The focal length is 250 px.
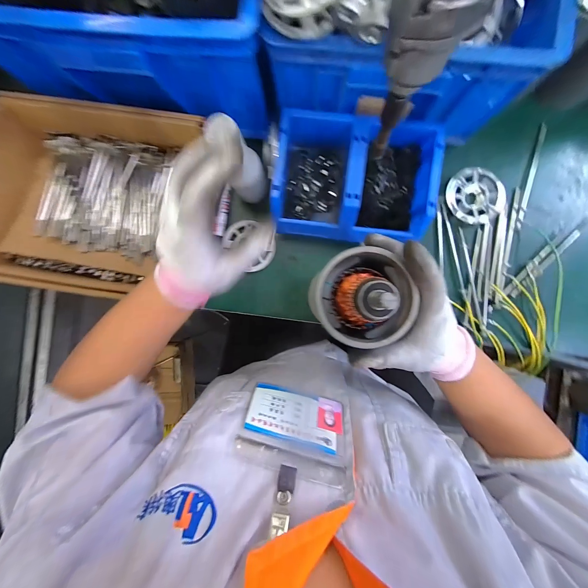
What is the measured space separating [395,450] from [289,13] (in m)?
0.408

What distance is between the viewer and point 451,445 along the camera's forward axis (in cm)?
22.7

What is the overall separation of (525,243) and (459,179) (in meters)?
0.139

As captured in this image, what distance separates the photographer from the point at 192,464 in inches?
7.85

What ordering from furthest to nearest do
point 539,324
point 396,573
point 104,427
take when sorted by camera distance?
point 539,324
point 104,427
point 396,573

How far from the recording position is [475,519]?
0.579ft

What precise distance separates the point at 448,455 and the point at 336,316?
14.9 cm

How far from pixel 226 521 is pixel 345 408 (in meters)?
0.140

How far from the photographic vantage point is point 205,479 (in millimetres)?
194

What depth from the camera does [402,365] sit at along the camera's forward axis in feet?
0.752

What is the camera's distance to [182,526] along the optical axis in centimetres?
17.6

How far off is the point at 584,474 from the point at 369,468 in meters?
0.215

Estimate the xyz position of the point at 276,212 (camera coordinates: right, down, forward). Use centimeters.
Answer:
(-2.4, -11.4, 35.2)

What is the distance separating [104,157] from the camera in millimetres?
376

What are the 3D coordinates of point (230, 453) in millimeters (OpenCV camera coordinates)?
(-53, 132, 209)

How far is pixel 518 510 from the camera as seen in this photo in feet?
0.682

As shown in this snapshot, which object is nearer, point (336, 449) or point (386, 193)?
point (336, 449)

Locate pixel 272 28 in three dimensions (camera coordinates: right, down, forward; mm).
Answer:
(-22, -262, 248)

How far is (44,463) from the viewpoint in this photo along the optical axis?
20.6 centimetres

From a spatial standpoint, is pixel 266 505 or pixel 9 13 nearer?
pixel 266 505

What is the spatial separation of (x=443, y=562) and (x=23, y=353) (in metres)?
0.615

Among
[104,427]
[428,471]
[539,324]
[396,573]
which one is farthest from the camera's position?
[539,324]
